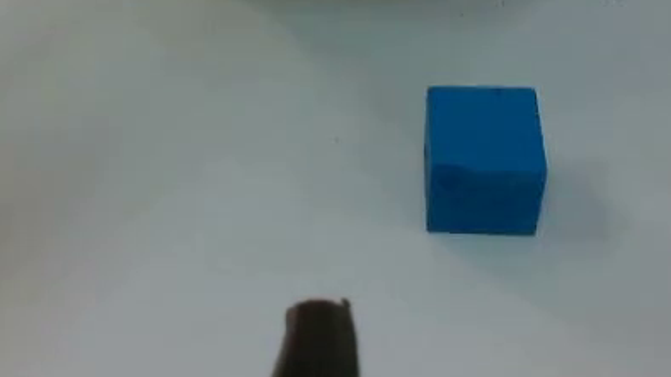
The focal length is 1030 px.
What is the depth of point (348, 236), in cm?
48.1
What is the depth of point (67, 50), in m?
0.580
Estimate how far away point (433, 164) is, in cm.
44.7
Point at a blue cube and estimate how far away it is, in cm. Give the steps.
Position in the image: (484, 133)
Edges: (485, 87), (485, 232)
Apparent span = 232 - 87 = 145 px
True span ≈ 6.6 cm
Distance = focal length · true span / apparent span = 1030 · 6.6 / 145 = 46.9 cm
